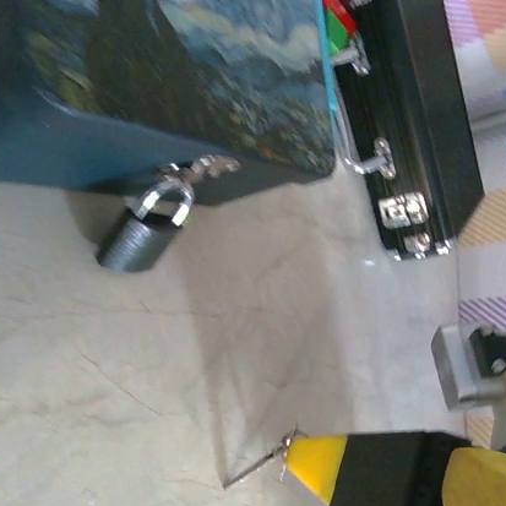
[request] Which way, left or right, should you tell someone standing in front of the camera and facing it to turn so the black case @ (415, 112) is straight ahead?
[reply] Left
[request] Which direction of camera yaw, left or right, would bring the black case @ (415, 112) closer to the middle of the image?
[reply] Right
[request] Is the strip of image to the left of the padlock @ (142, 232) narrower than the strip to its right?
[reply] Yes
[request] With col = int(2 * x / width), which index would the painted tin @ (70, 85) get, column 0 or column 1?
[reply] Column 0
